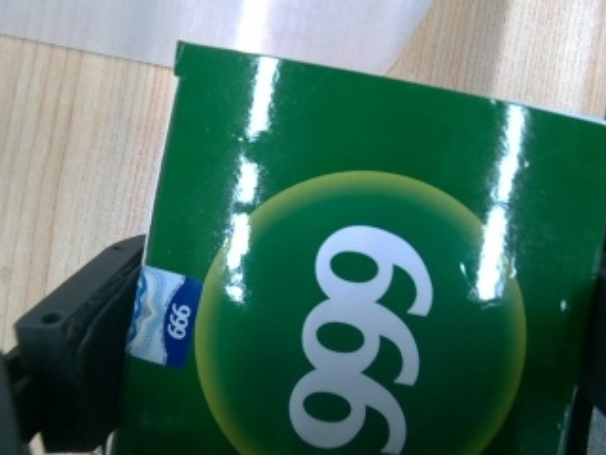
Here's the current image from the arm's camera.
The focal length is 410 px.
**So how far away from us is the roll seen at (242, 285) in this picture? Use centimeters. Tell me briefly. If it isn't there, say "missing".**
missing

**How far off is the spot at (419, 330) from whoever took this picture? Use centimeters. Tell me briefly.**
About 7.0 cm.

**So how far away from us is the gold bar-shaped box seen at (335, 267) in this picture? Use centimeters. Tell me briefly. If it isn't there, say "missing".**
missing

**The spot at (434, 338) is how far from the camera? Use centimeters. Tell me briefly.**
I'd say 7.0 cm.

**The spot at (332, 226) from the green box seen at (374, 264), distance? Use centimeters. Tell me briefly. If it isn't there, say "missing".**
About 0.9 cm, straight-line.

